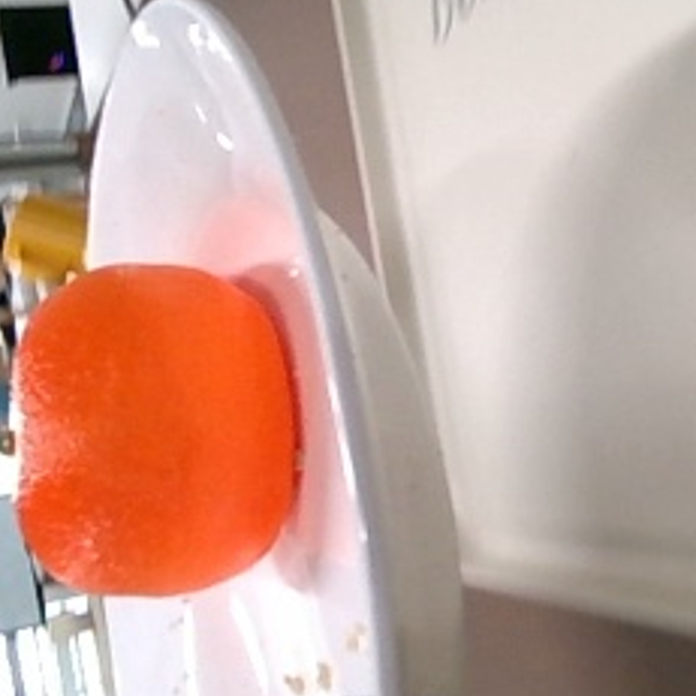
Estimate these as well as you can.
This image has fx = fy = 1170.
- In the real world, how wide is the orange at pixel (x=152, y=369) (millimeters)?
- Approximately 50 mm.
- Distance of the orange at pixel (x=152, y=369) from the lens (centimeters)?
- Approximately 21.3 cm.
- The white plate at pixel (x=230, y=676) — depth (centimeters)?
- Approximately 27.1 cm.
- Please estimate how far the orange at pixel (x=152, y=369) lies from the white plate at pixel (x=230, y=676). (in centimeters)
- Approximately 9.3 cm.
